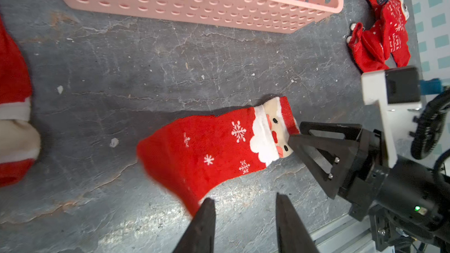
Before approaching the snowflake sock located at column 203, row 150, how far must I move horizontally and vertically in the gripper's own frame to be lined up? 0.04 metres to the left, then 0.04 metres down
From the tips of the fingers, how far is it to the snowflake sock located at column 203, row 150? 0.11 metres
